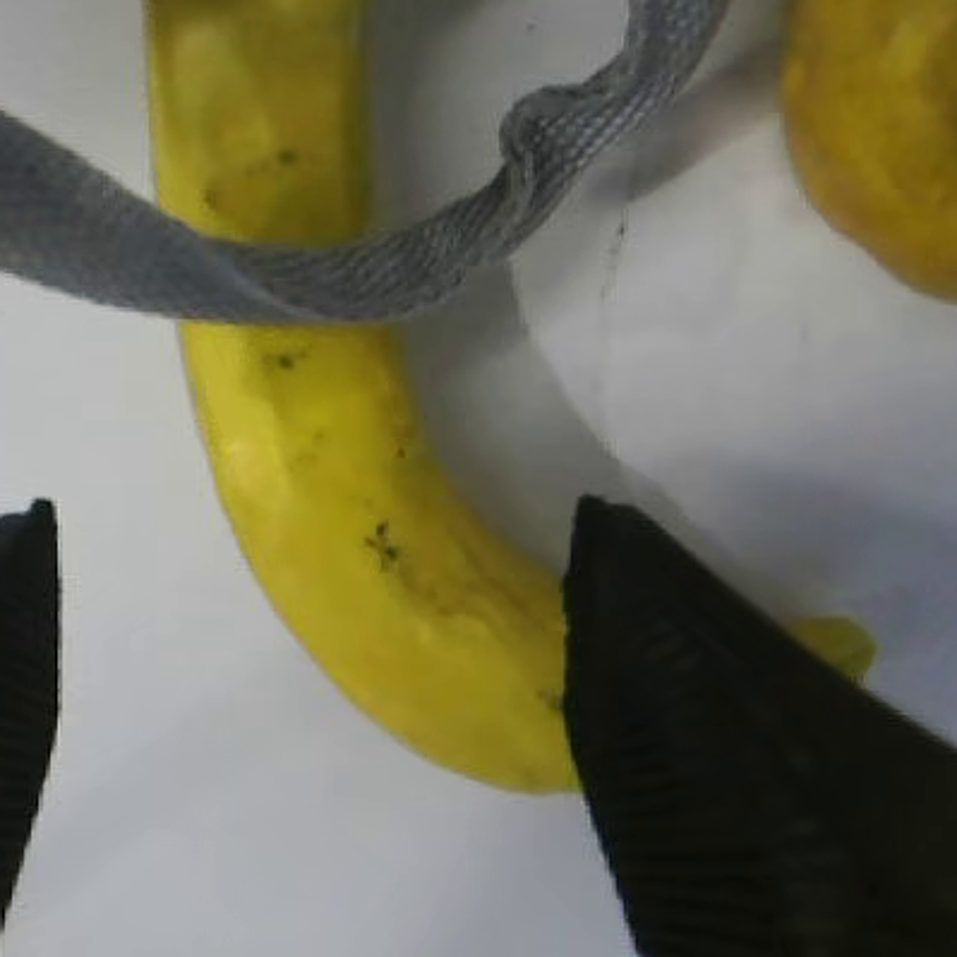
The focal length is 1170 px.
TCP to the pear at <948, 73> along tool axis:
0.044 m
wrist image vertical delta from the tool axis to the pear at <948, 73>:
Up 0.042 m
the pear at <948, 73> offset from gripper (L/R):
Right 0.080 m
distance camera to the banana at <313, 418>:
0.169 m
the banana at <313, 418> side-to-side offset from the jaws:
Right 0.002 m
